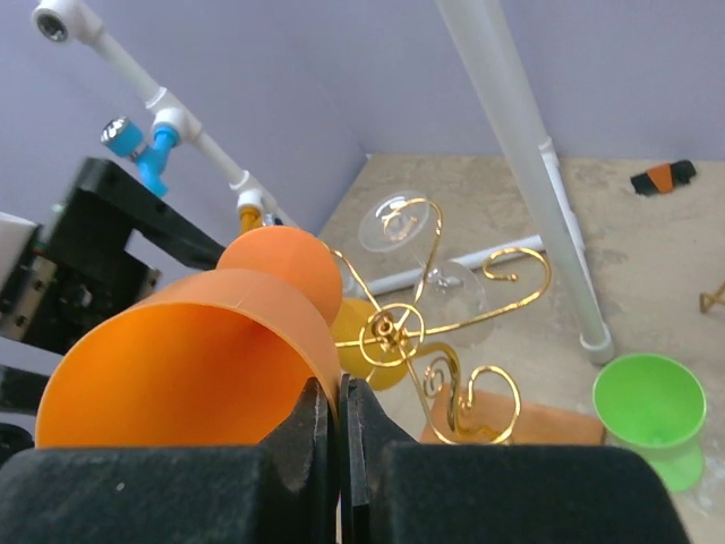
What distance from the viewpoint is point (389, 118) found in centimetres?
100.6

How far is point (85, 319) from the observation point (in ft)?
0.948

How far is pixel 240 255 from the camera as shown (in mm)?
275

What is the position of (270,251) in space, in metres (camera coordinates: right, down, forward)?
(-0.052, -0.012, 0.272)

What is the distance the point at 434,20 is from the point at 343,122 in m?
0.368

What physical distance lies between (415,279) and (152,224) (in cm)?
57.6

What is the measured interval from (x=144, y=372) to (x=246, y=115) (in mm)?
849

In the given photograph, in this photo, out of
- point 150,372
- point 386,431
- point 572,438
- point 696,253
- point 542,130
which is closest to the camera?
point 386,431

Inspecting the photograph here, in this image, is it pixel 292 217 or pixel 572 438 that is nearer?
pixel 572 438

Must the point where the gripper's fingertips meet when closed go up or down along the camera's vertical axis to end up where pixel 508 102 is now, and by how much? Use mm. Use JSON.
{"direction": "up", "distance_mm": 145}

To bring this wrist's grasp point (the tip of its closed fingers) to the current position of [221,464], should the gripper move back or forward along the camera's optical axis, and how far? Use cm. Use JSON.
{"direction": "back", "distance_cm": 11.5}

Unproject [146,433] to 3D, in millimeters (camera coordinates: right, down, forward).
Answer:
(-67, 50, 149)

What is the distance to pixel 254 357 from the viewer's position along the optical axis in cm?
17.8

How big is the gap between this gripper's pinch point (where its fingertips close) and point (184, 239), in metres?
0.183

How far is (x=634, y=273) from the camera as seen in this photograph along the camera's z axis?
66.3 centimetres

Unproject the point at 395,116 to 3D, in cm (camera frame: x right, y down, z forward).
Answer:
(6.5, -31.0, 98.5)

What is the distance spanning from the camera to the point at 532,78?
2.449 ft

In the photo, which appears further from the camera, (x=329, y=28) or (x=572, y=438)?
(x=329, y=28)

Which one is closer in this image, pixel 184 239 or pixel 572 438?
pixel 184 239

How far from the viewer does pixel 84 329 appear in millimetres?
290

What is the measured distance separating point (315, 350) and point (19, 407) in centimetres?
19.5

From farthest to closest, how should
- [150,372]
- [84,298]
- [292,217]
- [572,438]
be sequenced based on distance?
[292,217]
[572,438]
[84,298]
[150,372]

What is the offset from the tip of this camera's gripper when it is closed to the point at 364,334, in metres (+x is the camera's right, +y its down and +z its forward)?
(0.008, 0.024, 0.262)

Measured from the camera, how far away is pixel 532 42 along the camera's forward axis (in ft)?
2.287

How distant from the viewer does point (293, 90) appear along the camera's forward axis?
3.224 ft

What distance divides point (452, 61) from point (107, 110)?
552 mm

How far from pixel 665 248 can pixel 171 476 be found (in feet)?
2.480
